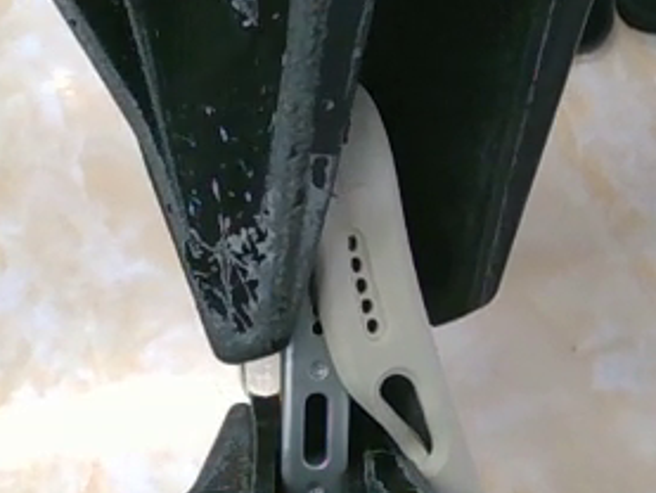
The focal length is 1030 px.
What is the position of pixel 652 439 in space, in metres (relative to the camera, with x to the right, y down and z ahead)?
(0.107, 0.064, 0.332)

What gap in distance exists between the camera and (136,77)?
0.361ft

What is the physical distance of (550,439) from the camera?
336mm

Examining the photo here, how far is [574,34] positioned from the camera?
11.0cm

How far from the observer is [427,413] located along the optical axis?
4.40 inches

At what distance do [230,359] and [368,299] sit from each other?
1.6 cm

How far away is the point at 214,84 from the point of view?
0.102 meters

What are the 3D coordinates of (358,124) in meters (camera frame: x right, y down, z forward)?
(0.003, -0.013, 0.109)

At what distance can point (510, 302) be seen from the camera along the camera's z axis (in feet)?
1.136

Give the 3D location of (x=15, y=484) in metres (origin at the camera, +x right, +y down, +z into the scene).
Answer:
(-0.108, 0.083, 0.354)

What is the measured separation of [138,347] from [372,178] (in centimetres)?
26.3

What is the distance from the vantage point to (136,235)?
0.367 metres

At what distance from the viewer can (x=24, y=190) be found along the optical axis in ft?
1.231

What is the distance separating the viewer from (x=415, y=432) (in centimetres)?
11.3
